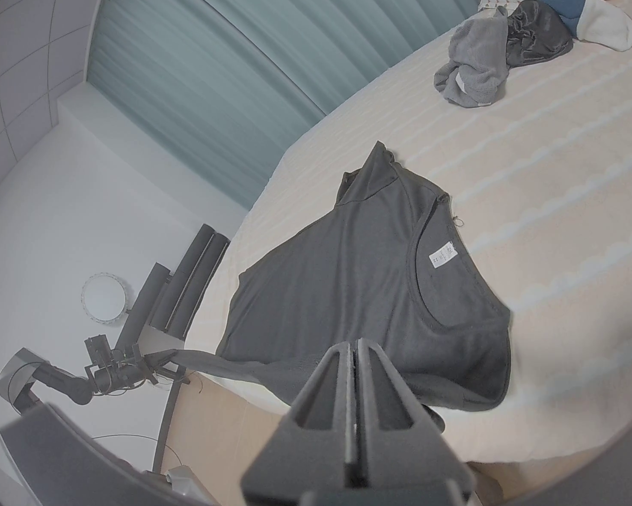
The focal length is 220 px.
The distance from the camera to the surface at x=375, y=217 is 0.36m.
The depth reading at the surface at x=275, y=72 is 1.26m.
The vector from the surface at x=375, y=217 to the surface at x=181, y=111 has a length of 2.24m.
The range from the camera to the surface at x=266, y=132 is 1.70m.
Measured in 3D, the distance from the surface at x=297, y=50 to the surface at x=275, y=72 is 0.23m.
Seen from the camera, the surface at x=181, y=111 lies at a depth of 1.66m.
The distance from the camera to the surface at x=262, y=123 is 1.63m.
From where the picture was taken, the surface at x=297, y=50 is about 1.11m away.
